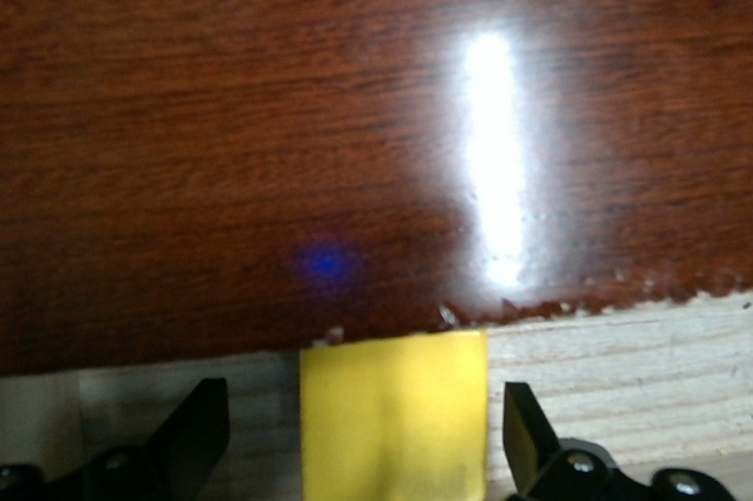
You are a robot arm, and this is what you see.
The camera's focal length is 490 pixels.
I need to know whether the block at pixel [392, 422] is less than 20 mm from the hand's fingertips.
No
